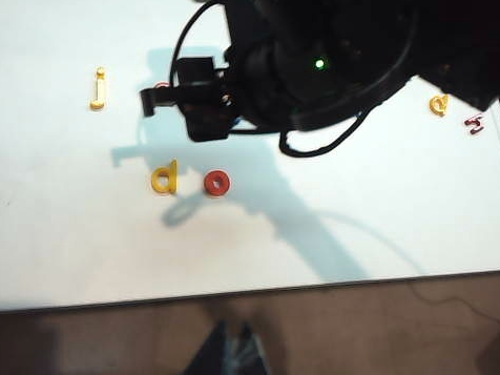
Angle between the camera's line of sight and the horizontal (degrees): 64°
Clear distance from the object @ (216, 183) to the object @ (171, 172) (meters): 0.026 m
